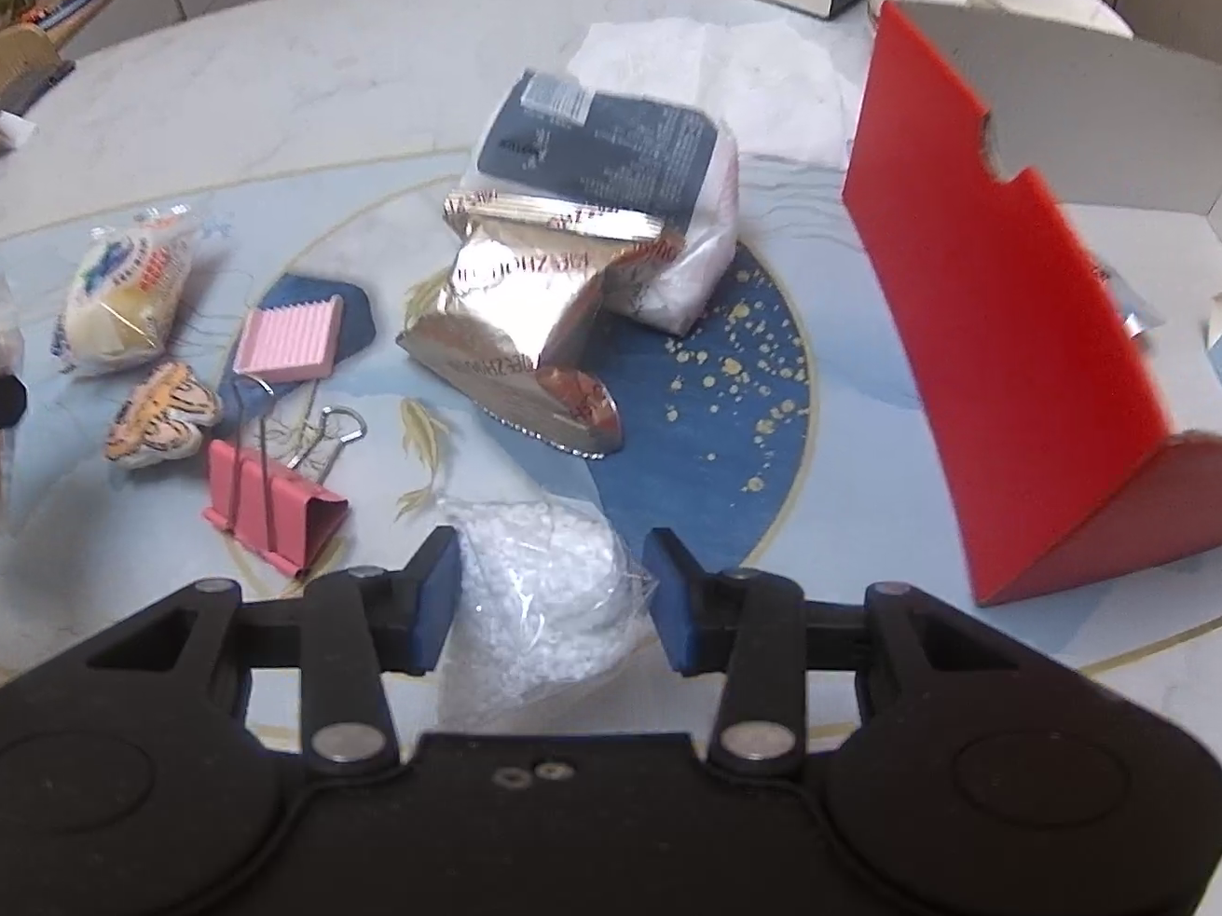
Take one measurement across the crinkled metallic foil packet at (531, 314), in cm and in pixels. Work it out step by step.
True size: about 8.9 cm
Edges: (501, 420), (565, 202)
Size in the image = sqrt((565 - 501)^2 + (420 - 202)^2) = 227 px
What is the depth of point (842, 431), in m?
0.239
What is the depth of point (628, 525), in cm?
22.8
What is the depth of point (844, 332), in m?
0.266
